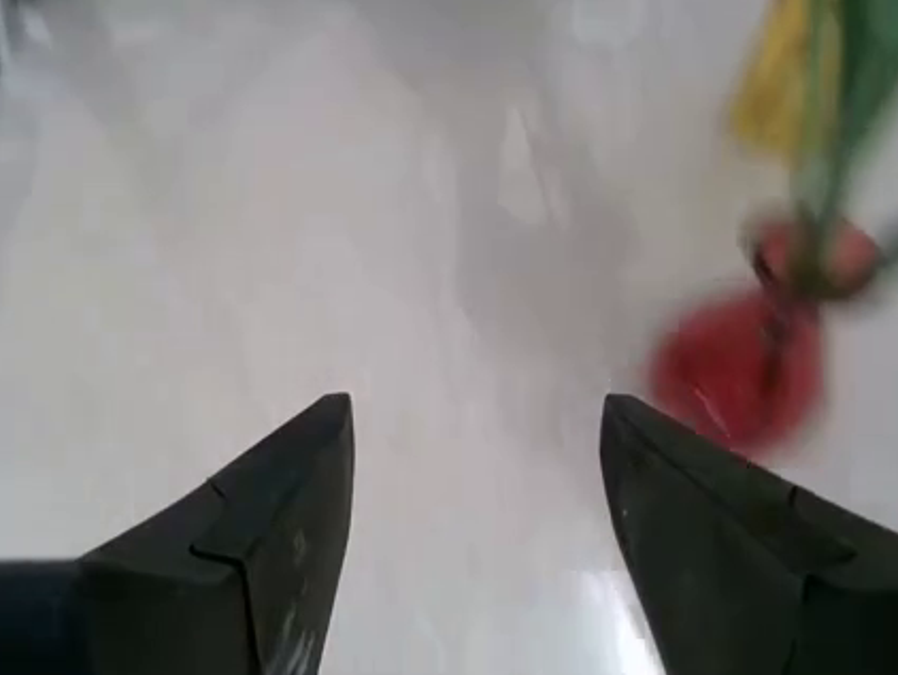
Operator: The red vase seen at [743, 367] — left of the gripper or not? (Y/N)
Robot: N
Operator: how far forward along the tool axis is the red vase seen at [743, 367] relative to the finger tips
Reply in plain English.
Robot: That'd be 14.1cm.
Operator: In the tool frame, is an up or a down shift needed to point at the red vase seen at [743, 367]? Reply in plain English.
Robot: Shift down.
